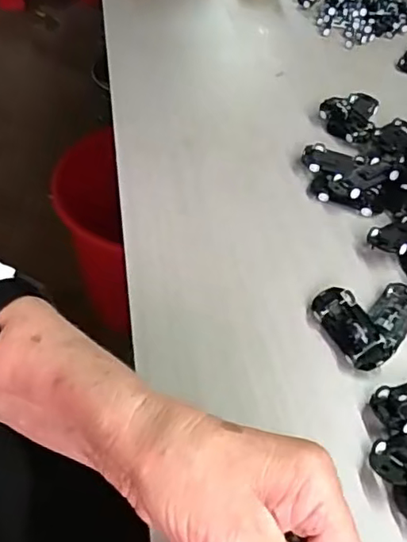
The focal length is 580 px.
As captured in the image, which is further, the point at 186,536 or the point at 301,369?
the point at 301,369

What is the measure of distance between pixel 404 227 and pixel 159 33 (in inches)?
14.46

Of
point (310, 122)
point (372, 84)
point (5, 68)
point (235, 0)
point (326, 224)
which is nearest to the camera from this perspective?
point (326, 224)

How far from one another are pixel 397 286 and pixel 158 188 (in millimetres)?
211

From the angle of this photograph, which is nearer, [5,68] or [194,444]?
[194,444]

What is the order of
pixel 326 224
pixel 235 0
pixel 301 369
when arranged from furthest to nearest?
pixel 235 0
pixel 326 224
pixel 301 369

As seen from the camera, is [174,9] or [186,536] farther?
[174,9]

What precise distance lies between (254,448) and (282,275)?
207 millimetres

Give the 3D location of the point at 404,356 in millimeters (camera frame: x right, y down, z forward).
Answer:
(137, 58, 392)

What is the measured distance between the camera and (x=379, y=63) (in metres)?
0.64

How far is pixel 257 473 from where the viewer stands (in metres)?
0.24

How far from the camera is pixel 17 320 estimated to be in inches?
11.55

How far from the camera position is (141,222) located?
0.46 m

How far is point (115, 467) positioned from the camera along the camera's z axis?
25.9 centimetres

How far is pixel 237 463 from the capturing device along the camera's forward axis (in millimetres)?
237

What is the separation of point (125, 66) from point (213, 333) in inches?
13.35

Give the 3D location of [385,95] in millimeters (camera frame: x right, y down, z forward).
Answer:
(199, -193, 608)

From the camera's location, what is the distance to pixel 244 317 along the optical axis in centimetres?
41.5

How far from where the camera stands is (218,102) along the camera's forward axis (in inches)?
22.79

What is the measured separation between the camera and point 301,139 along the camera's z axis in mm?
539

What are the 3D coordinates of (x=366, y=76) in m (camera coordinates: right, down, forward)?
(0.183, -0.218, 0.620)

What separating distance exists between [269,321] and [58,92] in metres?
1.60

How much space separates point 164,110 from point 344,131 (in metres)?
0.18
